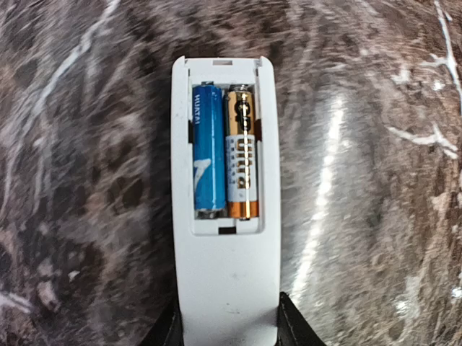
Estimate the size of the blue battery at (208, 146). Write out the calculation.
Physical size ≈ 4.4 cm
Endpoints: (208, 84), (210, 216)
Size in the image = √((210 − 208)² + (216 − 84)²) = 132 px
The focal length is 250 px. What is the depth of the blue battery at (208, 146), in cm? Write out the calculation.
Distance = focal length × physical size ÷ size in the image = 250 × 4.4 ÷ 132 = 8.3 cm
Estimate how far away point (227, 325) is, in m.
0.078
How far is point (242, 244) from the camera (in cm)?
7.9
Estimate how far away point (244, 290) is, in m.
0.078
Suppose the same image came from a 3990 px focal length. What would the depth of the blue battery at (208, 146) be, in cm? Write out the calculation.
Distance = focal length × physical size ÷ size in the image = 3990 × 4.4 ÷ 132 = 133.0 cm
